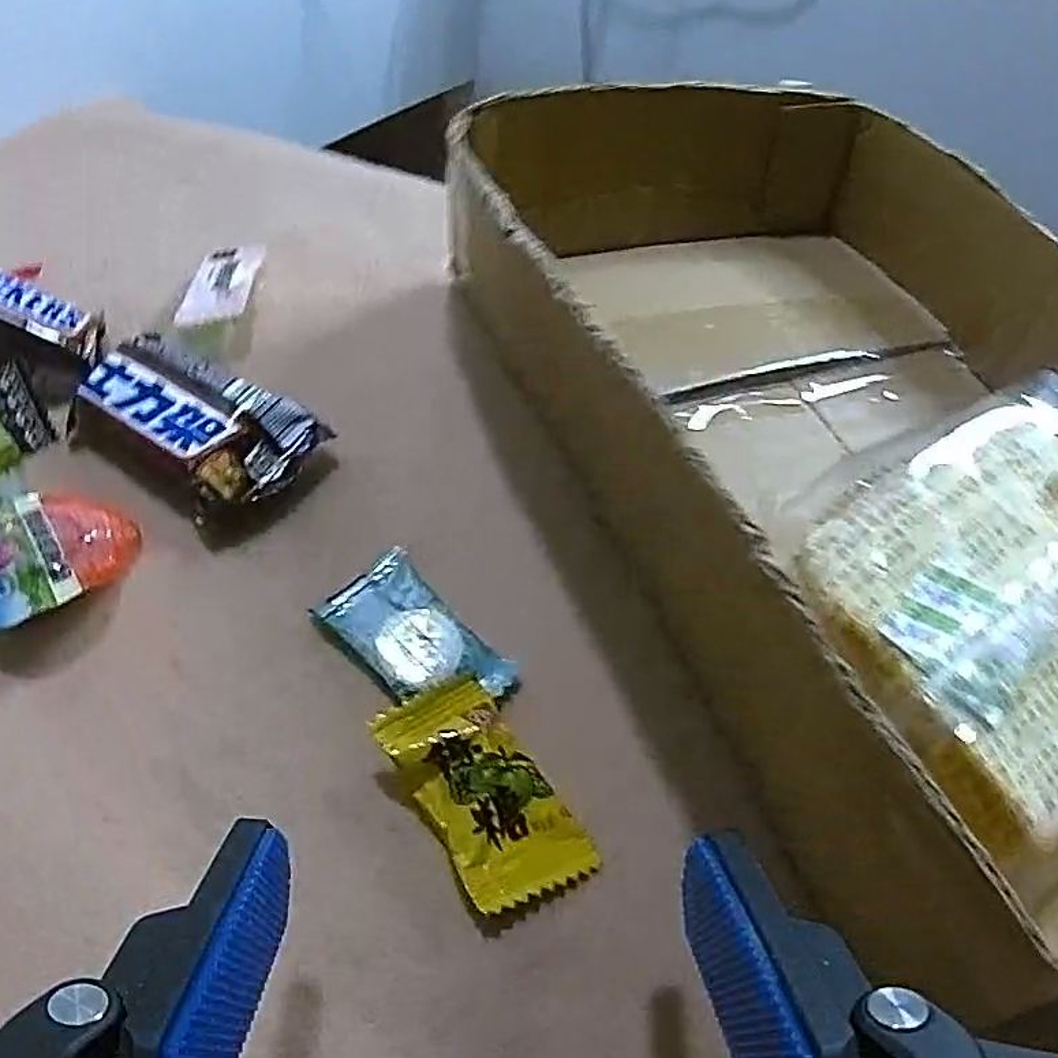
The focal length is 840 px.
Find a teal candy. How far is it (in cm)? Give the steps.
Position in the image: (414, 624)
Edges: (377, 685), (452, 611)
Span in pixels = √((452 − 377)² + (685 − 611)²) = 105 px
Real span ≈ 2.3 cm
Distance from the camera = focal length × real span / span in pixels = 840 × 2.3 / 105 = 18.4 cm
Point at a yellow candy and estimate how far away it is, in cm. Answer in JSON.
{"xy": [488, 802], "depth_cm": 16.0}
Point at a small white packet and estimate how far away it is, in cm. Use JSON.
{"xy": [221, 284], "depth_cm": 24.0}
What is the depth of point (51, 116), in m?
0.372
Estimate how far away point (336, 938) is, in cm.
15.2
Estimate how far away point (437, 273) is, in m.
0.265
